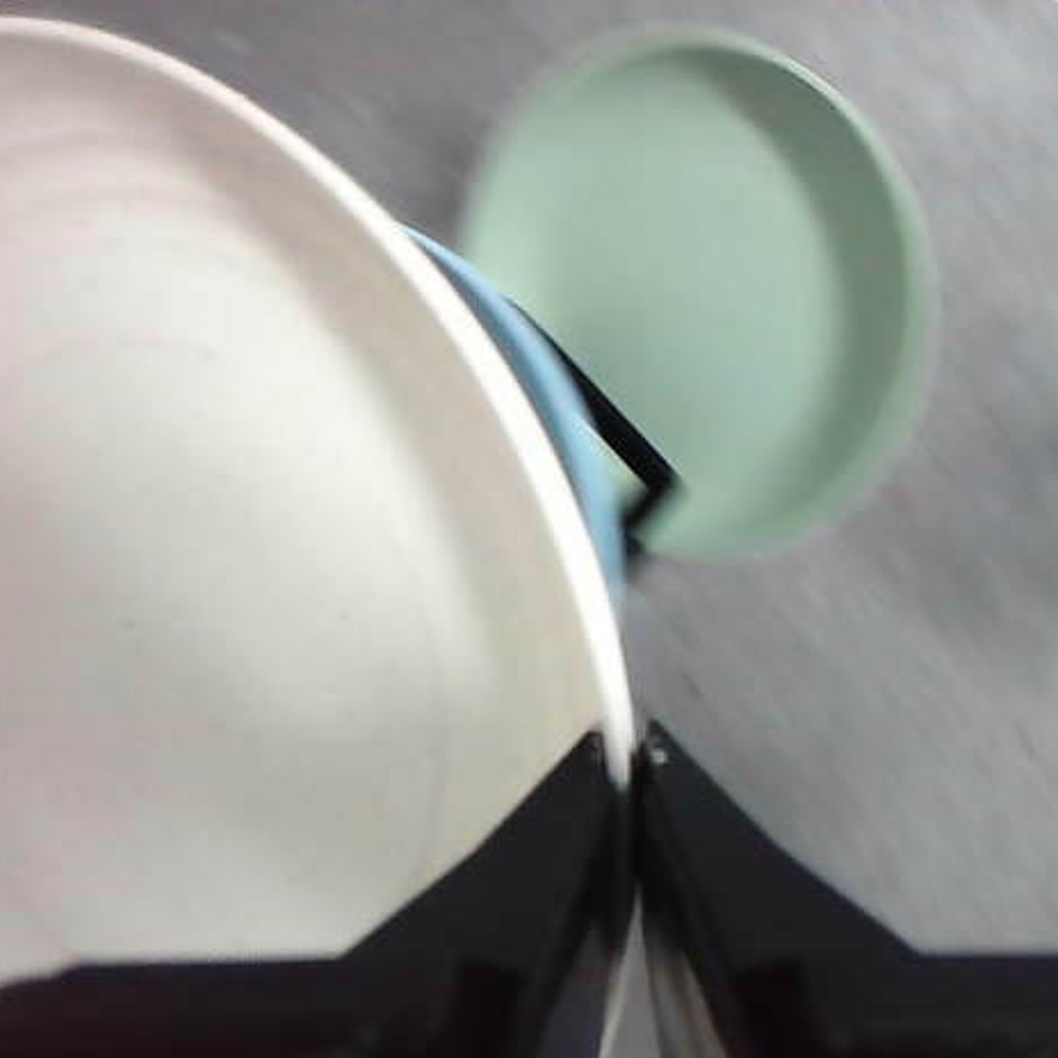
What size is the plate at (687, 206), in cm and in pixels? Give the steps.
Actual size: about 19.0 cm
Opposite edges: (582, 55), (860, 494)
Size in the image = sqrt((860 - 582)^2 + (494 - 55)^2) = 520 px
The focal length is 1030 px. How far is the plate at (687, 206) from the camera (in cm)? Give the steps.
Distance = focal length * actual size / size in the image = 1030 * 19.0 / 520 = 37.6 cm
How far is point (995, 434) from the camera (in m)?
0.572
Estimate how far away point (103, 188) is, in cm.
14.9
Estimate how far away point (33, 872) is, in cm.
18.0
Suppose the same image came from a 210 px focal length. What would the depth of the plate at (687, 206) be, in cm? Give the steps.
Distance = focal length * actual size / size in the image = 210 * 19.0 / 520 = 7.7 cm
